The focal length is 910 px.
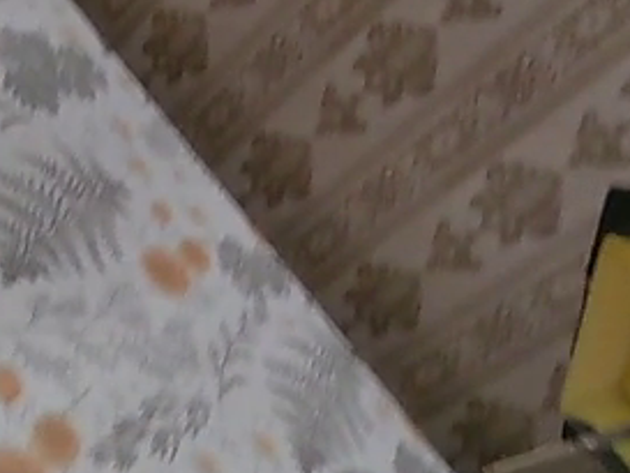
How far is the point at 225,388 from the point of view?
23.71 inches

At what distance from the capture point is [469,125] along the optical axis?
0.71 meters

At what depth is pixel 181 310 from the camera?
614mm

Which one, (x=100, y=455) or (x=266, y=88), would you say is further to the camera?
(x=266, y=88)

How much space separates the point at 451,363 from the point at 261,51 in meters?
0.30

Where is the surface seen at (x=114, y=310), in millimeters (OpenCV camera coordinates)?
(-126, 47, 560)

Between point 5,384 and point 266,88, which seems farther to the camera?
point 266,88

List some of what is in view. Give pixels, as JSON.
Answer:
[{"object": "thin grey metal key", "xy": [525, 460]}]

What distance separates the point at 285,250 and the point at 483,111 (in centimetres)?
20.1

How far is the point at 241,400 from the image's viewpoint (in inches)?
23.91

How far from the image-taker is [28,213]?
0.55 meters

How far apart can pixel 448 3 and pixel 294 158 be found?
0.17 m

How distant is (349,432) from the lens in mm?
684

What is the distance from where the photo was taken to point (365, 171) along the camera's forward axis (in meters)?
0.75

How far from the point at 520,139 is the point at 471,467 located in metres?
0.27

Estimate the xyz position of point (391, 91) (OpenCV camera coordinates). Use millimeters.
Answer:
(57, -113, 723)

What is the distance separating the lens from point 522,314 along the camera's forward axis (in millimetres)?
735
